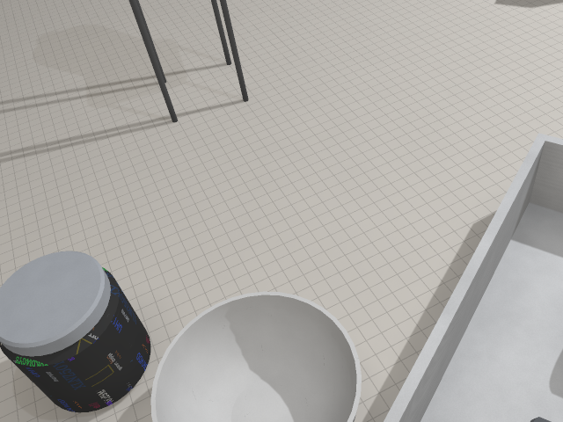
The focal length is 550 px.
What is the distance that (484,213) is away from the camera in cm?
50.0

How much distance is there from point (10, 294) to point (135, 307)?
4.67 inches

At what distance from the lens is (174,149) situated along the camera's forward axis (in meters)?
0.630

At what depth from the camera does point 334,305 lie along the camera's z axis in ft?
1.495

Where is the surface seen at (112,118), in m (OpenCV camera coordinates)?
(-0.209, -0.115, 0.691)

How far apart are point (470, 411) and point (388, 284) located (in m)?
0.121

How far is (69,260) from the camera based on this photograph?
1.311ft

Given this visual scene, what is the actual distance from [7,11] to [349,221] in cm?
77.3

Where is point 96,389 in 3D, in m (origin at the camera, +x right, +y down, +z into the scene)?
(-0.132, 0.127, 0.399)

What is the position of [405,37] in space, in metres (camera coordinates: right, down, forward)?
(0.164, -0.229, 0.724)

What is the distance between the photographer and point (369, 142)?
59.0 centimetres

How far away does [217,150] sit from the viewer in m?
0.618

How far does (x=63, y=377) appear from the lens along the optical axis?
37.9cm

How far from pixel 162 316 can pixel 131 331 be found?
6.4 cm

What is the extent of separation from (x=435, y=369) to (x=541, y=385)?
8.6 centimetres

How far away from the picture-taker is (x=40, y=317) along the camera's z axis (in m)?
0.368

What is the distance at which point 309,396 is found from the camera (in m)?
0.400

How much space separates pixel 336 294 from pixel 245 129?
25.4cm
